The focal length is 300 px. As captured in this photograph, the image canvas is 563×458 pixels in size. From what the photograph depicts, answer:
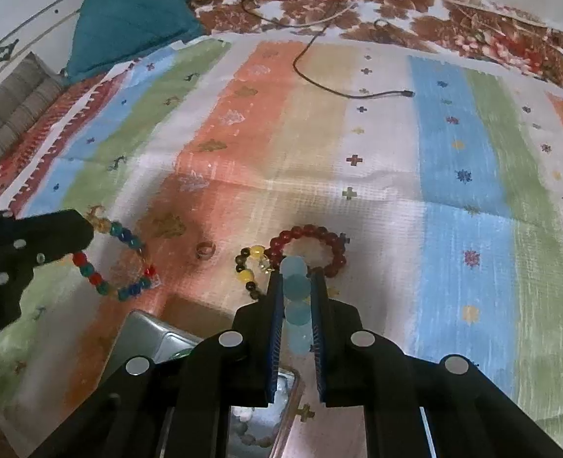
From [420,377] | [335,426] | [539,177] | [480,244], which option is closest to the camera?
[420,377]

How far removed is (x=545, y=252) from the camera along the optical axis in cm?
25.4

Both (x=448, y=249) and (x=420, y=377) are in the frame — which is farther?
(x=448, y=249)

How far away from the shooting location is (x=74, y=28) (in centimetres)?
67.2

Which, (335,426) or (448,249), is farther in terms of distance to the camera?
(448,249)

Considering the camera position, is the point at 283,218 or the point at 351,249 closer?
the point at 351,249

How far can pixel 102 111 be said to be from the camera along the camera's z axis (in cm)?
50.6

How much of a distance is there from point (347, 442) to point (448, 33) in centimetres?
81.6

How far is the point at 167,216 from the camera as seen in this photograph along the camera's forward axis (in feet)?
1.110

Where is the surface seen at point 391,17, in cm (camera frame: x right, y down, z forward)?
(26.8, -52.5, 58.2)

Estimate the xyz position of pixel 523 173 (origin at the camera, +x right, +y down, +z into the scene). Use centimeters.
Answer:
(33.9, -7.3, 31.8)

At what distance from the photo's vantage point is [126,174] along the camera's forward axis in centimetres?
38.5

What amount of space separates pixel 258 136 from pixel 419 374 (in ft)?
1.238

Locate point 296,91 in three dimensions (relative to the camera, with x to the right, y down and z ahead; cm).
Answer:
(2.2, -22.1, 45.0)

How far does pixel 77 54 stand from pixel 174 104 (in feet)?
1.668

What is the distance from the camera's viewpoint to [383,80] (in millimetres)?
450

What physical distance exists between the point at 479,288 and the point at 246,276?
0.233m

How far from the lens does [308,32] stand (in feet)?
1.902

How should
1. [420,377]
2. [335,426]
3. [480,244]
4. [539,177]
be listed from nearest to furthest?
[420,377], [335,426], [480,244], [539,177]

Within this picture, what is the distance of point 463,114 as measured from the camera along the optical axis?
1.282ft

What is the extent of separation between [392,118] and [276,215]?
0.757 feet

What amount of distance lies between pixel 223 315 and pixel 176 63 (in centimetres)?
55.2

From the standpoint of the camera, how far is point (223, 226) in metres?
0.328
